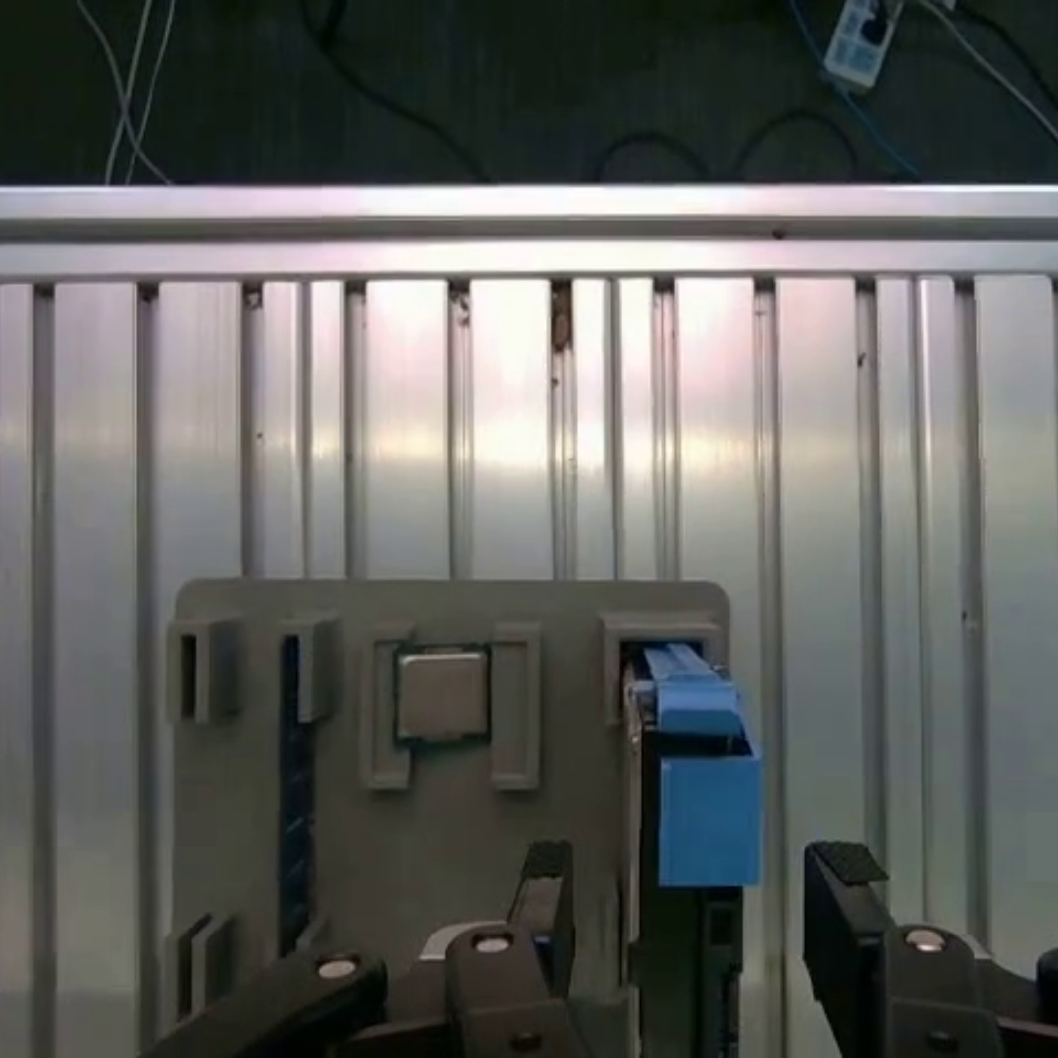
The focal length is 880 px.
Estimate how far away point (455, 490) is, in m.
0.340
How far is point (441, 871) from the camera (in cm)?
32.5
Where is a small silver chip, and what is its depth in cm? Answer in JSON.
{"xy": [444, 695], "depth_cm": 31.8}
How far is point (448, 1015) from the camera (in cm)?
10.1
